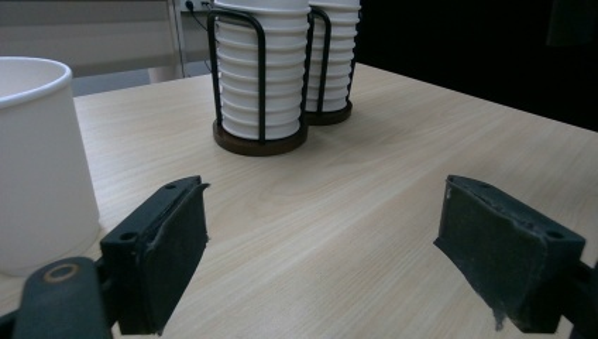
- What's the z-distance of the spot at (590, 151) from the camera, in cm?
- The depth is 36.1 cm.
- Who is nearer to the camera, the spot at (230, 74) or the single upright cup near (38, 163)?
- The single upright cup near (38, 163), it seems.
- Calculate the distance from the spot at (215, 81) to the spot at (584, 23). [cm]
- Estimated: 28.2 cm.
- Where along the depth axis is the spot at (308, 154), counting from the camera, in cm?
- The camera is 32.1 cm from the spot at (308, 154).
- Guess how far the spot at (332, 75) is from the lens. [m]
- Its depth is about 0.355 m.
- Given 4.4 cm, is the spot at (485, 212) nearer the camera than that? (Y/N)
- N
